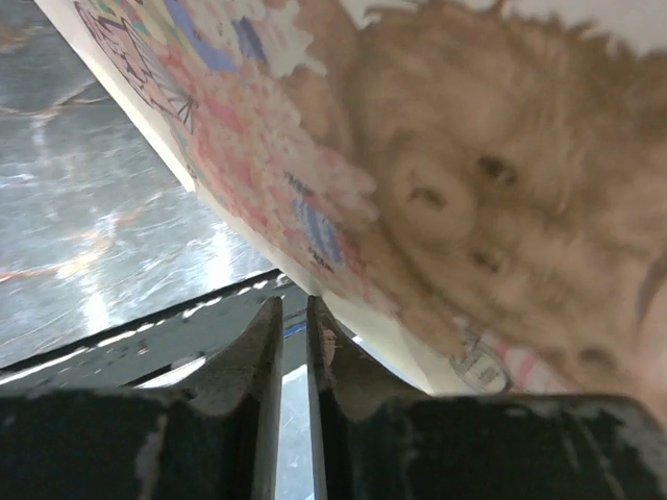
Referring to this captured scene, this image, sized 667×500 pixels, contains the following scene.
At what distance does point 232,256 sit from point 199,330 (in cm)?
5.3

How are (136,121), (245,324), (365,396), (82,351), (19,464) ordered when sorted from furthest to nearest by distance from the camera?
(245,324), (82,351), (136,121), (365,396), (19,464)

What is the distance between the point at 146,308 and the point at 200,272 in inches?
1.30

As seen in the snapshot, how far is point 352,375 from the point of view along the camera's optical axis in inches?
3.34

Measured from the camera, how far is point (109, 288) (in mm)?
200

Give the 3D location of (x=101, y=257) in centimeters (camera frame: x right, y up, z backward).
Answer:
(-10.1, -0.3, -18.8)

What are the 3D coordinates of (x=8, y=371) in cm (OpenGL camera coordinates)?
(-14.4, -5.4, -18.7)

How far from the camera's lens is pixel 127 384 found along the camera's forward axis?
0.245 meters

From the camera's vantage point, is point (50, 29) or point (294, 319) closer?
point (50, 29)

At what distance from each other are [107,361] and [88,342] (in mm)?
21

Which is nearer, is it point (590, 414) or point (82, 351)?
point (590, 414)

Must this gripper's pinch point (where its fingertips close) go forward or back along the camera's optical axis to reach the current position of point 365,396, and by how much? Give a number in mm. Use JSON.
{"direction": "back", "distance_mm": 76}

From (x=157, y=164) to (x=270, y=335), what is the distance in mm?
111

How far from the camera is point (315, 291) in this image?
13.3 centimetres

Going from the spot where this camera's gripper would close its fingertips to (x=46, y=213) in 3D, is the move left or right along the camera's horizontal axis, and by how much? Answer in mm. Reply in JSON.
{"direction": "left", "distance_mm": 95}

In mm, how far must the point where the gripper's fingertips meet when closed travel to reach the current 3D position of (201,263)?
102

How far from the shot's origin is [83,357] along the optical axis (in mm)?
213

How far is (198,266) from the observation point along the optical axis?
23.2cm

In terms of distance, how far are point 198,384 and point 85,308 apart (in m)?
0.150

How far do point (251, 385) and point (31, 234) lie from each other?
0.134 m

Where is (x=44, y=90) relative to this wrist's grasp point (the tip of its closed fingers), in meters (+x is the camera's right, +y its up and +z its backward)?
(-0.080, 0.071, 0.010)

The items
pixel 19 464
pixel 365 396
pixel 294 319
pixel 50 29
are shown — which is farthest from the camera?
pixel 294 319

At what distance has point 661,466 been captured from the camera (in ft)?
0.108

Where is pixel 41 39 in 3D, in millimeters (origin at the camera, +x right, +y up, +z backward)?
(-90, 65, -131)

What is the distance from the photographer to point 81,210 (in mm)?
170

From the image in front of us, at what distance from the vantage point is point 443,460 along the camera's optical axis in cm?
3.1

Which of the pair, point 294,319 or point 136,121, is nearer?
point 136,121
